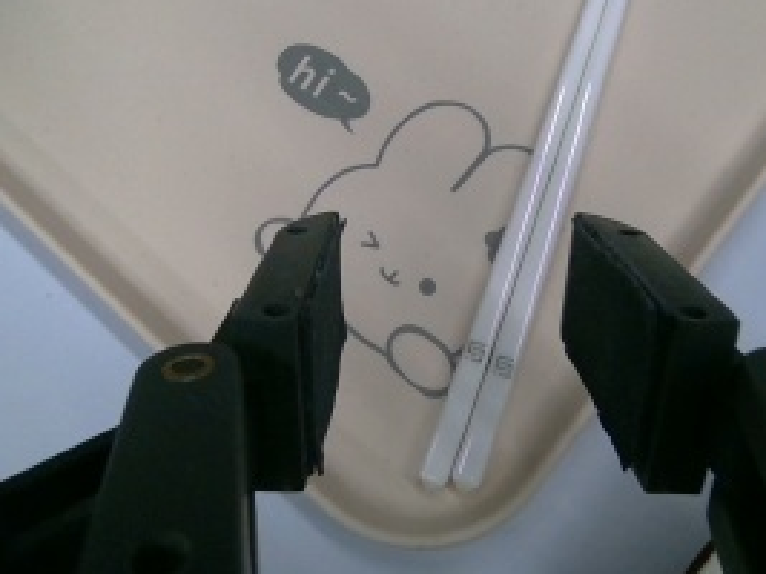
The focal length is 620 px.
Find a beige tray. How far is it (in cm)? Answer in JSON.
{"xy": [70, 27], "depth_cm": 19.2}
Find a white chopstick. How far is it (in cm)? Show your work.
Position in the image: (480, 391)
Opposite edges: (524, 186), (567, 200)
Apparent size = √((567 - 524)² + (200 - 186)²) = 45 px
Real size ≈ 1.2 cm
Depth = focal length × real size / apparent size = 620 × 1.2 / 45 = 16.5 cm
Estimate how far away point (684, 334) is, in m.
0.07
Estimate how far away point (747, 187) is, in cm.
16.6
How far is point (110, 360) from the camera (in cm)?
17.0
